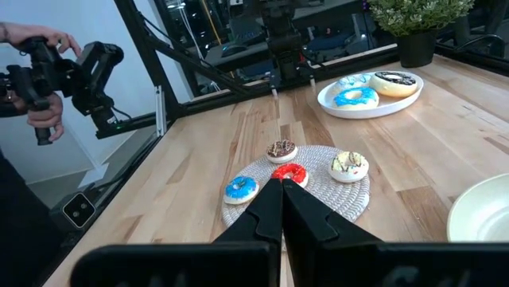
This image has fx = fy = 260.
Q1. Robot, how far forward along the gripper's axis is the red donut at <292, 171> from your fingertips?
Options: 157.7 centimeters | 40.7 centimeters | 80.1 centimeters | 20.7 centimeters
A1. 20.7 centimeters

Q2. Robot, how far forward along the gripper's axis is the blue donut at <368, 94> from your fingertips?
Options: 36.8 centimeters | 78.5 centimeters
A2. 36.8 centimeters

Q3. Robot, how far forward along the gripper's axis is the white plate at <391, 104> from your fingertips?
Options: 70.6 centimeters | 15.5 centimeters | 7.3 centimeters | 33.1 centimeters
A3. 33.1 centimeters

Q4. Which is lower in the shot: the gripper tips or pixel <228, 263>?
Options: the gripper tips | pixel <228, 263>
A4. pixel <228, 263>

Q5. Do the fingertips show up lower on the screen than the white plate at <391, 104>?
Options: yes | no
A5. yes

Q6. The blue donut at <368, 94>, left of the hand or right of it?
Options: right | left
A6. right

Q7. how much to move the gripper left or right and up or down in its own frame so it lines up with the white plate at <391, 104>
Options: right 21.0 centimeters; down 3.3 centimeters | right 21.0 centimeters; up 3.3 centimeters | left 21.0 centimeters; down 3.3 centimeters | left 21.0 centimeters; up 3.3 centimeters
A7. right 21.0 centimeters; down 3.3 centimeters

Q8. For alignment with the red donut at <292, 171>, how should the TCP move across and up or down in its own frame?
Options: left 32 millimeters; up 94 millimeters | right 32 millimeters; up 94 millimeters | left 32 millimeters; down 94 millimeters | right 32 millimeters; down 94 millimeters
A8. right 32 millimeters; down 94 millimeters

